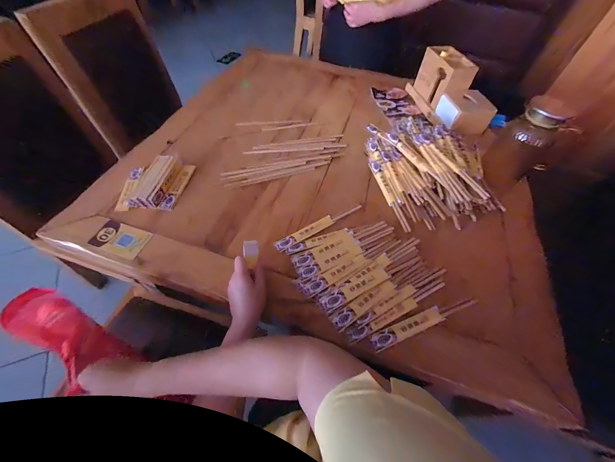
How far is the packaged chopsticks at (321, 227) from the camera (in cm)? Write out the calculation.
Endpoints: (275, 248), (361, 205)
Physical size ~ 22.7 cm
Apparent size = sqrt((361 - 275)**2 + (248 - 205)**2) = 96 px
Focal length ~ 270 px
Distance from the camera = focal length * physical size / apparent size = 270 * 22.7 / 96 = 63.8 cm
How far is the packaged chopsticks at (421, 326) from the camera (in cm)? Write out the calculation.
Endpoints: (373, 346), (473, 299)
Physical size ~ 21.3 cm
Apparent size = sqrt((473 - 373)**2 + (346 - 299)**2) = 110 px
Distance from the camera = focal length * physical size / apparent size = 270 * 21.3 / 110 = 52.3 cm
